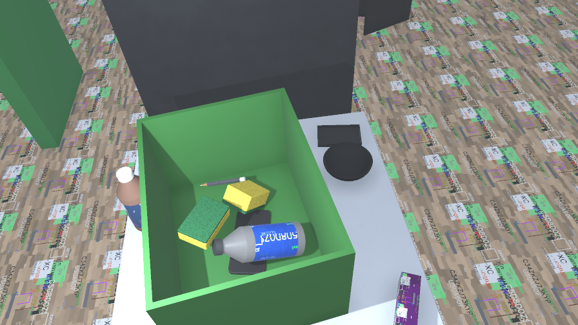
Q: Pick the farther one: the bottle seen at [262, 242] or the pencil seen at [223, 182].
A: the pencil
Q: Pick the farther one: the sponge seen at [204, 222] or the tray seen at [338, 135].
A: the tray
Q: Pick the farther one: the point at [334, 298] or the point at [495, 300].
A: the point at [495, 300]
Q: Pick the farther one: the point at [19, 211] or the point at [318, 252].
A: the point at [19, 211]
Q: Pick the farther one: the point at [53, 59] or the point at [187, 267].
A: the point at [53, 59]
